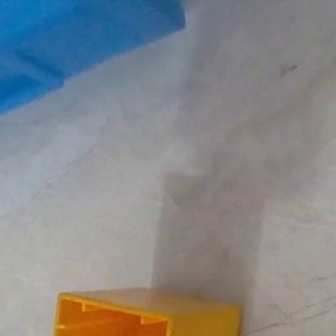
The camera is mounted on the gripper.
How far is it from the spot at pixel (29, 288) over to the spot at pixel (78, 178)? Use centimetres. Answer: 4.0 cm.
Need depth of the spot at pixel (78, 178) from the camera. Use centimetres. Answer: 20.0 cm.
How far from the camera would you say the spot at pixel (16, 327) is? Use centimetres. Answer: 20.5 cm.
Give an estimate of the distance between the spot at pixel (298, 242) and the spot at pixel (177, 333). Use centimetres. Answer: 4.7 cm.
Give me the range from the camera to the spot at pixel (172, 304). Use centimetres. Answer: 15.2 cm.
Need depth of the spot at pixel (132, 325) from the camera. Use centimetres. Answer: 16.1 cm.
